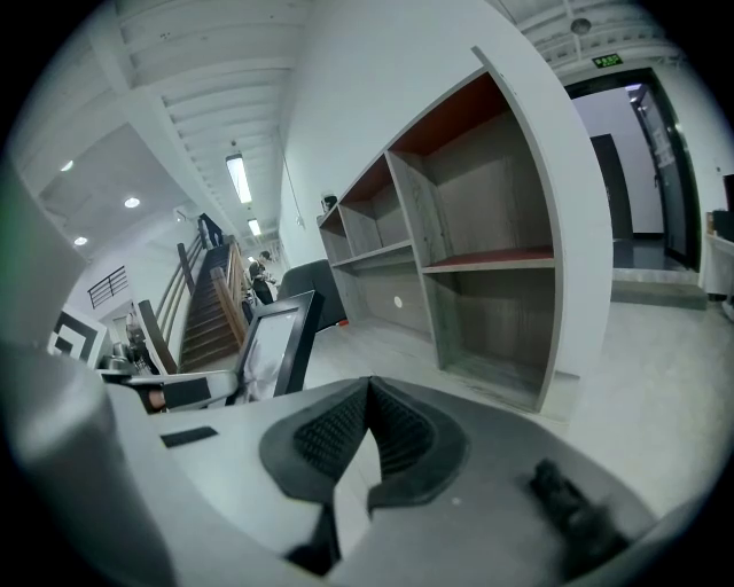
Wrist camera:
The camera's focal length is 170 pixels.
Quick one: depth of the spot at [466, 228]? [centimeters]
36.2 centimeters
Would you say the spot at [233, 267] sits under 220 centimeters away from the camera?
no
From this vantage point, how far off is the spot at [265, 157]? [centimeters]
187.4 centimeters
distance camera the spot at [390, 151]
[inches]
12.2 inches
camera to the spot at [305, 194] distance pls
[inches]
52.0 inches
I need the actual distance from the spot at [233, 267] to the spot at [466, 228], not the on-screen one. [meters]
4.012 meters
